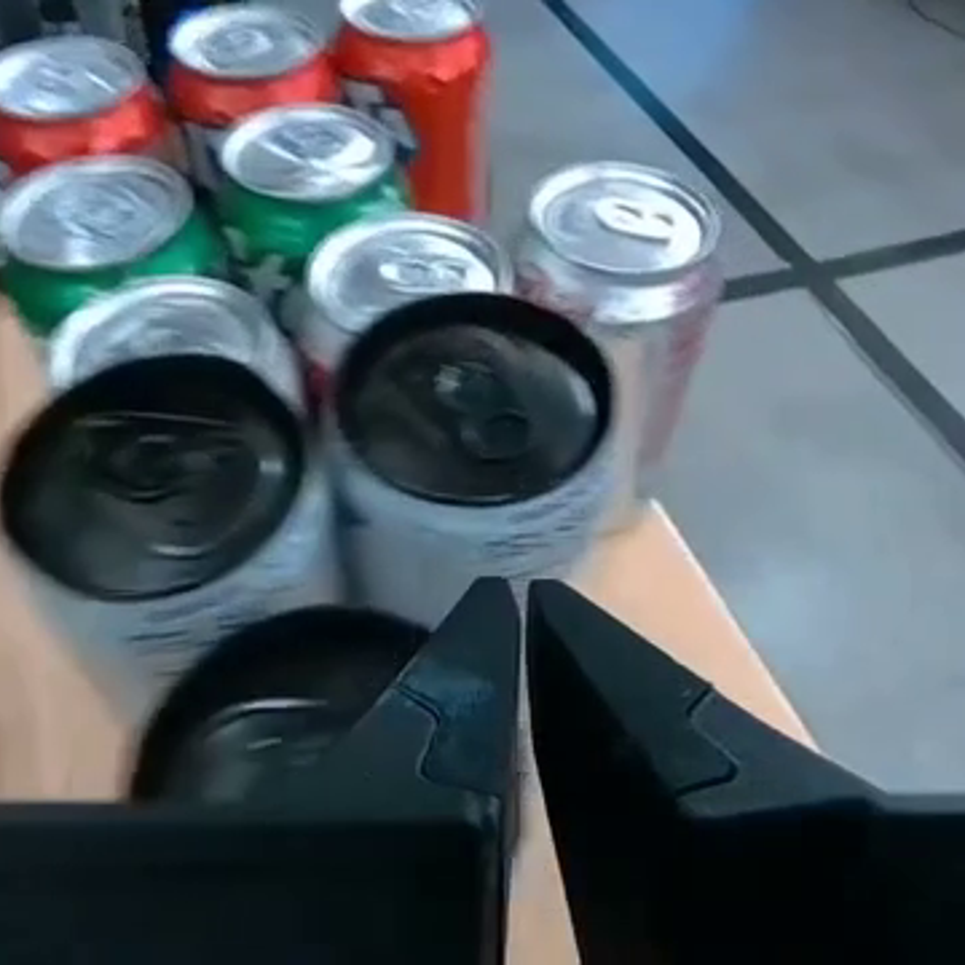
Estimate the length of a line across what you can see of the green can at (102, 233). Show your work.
Physical size ≈ 5.5 cm
Edge pixels: (7, 266), (192, 202)
Size in the image = √((192 − 7)² + (266 − 202)²) = 196 px
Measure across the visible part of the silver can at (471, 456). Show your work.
Physical size ≈ 5.0 cm
Edge pixels: (335, 472), (609, 440)
Size in the image = √((609 − 335)² + (472 − 440)²) = 276 px
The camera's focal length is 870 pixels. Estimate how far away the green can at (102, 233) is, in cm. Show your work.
Depth = focal length × physical size / size in the image = 870 × 5.5 / 196 = 24.4 cm
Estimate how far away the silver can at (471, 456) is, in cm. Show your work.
Depth = focal length × physical size / size in the image = 870 × 5.0 / 276 = 15.8 cm
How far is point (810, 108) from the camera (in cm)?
240.0
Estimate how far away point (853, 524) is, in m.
1.527
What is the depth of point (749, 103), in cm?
242.1
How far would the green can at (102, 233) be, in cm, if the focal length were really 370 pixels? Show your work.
Depth = focal length × physical size / size in the image = 370 × 5.5 / 196 = 10.4 cm
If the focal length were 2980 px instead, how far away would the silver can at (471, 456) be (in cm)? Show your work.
Depth = focal length × physical size / size in the image = 2980 × 5.0 / 276 = 54.0 cm
